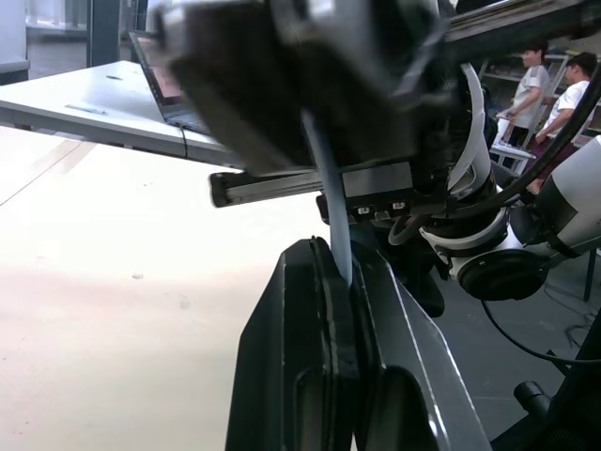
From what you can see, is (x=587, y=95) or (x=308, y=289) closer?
(x=308, y=289)

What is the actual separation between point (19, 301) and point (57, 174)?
0.860 ft

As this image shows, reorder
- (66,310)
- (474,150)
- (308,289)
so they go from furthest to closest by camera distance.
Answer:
1. (66,310)
2. (474,150)
3. (308,289)

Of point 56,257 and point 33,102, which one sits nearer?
point 56,257

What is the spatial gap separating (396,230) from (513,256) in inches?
4.79

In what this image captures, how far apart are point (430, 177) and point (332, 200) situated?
0.194ft

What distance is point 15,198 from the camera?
39.2cm

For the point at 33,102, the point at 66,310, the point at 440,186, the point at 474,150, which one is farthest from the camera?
the point at 33,102

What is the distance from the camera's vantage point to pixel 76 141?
603 mm

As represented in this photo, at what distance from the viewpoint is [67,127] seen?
79.4cm

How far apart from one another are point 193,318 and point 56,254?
14.2 cm

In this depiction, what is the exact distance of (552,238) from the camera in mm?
287

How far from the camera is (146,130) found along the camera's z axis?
814 mm

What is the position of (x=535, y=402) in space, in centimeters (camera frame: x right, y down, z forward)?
(35.4, 26.3, 54.5)

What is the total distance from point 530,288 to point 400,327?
0.306m

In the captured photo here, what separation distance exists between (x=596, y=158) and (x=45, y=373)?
384mm

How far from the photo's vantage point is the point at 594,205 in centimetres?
25.4

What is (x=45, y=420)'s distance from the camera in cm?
19.8

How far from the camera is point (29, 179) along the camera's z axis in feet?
1.446

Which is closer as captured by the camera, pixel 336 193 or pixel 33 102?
pixel 336 193

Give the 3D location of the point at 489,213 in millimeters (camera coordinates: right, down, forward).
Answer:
(141, -9, 270)

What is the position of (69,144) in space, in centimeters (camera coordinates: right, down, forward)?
(-36.0, -12.9, 58.2)

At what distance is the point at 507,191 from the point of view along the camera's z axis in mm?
189
